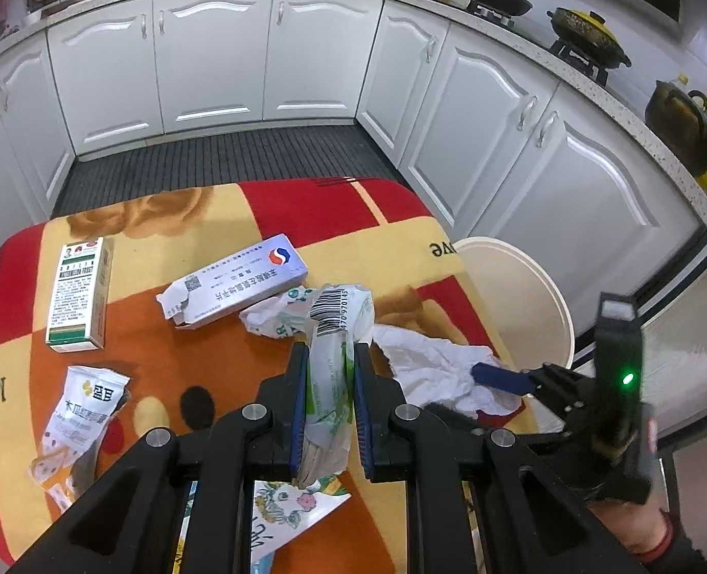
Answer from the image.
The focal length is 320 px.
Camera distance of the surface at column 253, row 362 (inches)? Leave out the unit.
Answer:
9.0
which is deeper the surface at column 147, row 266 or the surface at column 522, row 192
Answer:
surface at column 522, row 192
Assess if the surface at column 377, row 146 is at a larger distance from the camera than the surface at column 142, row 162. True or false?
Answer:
True.
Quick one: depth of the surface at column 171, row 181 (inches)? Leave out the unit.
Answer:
39.8
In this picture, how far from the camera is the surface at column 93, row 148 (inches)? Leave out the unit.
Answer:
36.9
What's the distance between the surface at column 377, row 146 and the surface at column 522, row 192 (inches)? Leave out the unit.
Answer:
33.8
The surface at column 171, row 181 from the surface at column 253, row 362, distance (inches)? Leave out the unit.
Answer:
43.2
